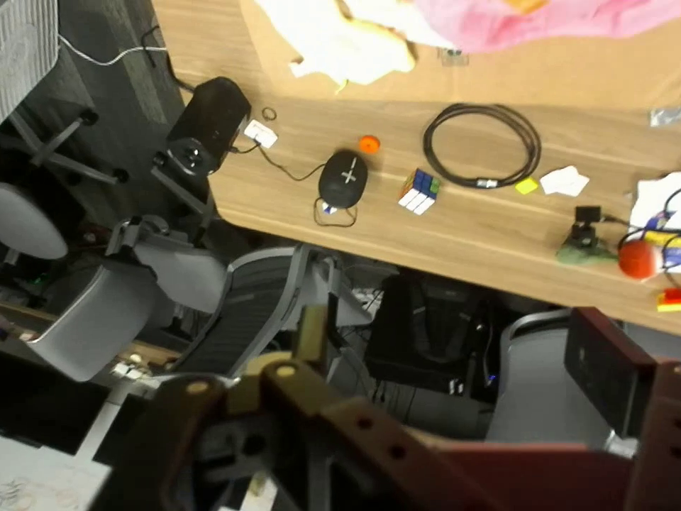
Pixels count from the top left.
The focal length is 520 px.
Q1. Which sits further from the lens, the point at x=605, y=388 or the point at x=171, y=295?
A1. The point at x=171, y=295.

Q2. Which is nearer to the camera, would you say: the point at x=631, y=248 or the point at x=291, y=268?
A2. The point at x=631, y=248.

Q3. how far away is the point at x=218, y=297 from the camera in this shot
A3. Around 2.53 meters.

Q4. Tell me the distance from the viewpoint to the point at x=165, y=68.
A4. Around 2.19 meters.

